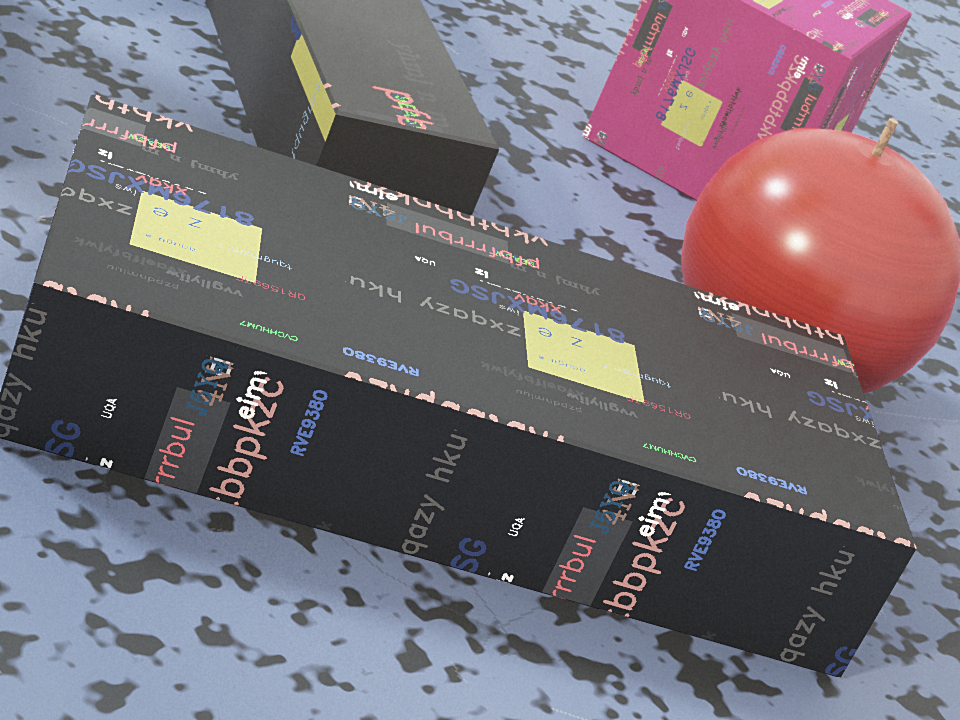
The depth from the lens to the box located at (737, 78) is 647mm.
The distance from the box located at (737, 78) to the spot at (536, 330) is 201mm.
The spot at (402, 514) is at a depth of 447mm.
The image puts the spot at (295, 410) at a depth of 433mm.
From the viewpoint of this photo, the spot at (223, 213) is 466mm away.
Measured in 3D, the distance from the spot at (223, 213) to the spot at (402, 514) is 77mm.
